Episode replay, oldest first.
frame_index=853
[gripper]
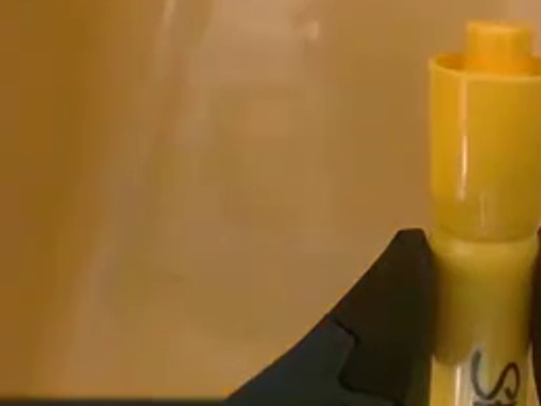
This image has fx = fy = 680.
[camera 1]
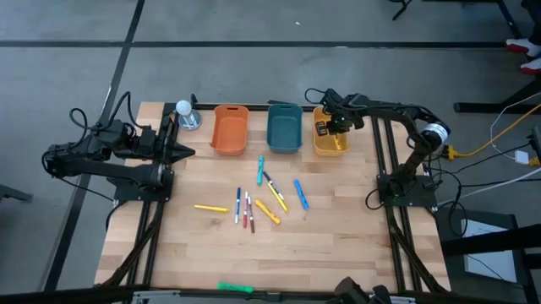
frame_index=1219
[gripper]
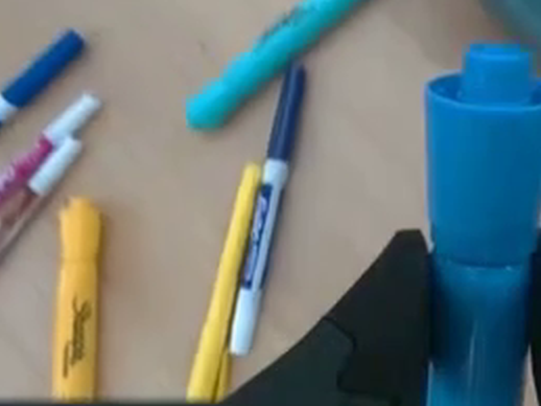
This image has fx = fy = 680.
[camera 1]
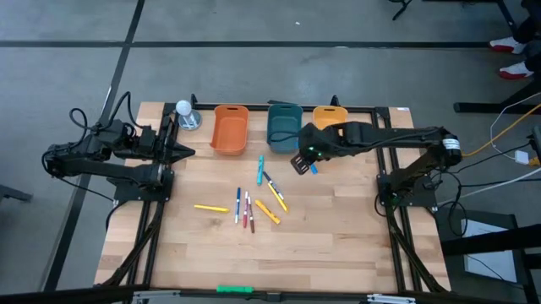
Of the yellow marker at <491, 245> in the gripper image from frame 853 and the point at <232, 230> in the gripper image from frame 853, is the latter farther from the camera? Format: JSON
{"value": true}
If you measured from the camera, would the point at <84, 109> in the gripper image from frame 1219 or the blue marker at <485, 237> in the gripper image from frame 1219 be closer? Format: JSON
{"value": "blue marker at <485, 237> in the gripper image from frame 1219"}
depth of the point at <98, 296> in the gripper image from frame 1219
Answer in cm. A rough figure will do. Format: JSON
{"value_cm": 35}
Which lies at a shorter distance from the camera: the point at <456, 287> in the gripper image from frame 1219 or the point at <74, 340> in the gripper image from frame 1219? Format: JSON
{"value": "point at <456, 287> in the gripper image from frame 1219"}
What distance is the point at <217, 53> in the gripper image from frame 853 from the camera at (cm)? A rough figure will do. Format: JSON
{"value_cm": 14}
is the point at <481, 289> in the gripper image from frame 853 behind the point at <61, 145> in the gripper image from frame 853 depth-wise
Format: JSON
{"value": false}
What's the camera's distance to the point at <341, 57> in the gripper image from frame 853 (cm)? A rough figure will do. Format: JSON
{"value_cm": 13}
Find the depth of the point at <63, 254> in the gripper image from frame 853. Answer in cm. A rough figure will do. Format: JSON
{"value_cm": 15}
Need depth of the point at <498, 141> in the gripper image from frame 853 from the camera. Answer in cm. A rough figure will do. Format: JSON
{"value_cm": 8}
